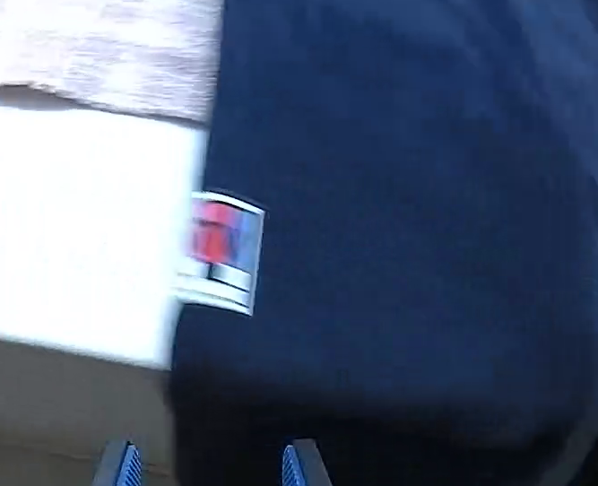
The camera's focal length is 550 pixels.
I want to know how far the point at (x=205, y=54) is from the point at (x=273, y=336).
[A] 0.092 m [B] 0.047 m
A
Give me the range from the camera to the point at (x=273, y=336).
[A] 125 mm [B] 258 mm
A
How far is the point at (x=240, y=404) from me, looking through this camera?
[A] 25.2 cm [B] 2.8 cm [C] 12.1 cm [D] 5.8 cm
C
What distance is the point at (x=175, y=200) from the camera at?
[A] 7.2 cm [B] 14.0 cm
B
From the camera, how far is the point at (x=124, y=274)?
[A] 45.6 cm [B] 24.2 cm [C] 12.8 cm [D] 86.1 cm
C
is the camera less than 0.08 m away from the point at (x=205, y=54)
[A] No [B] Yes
A
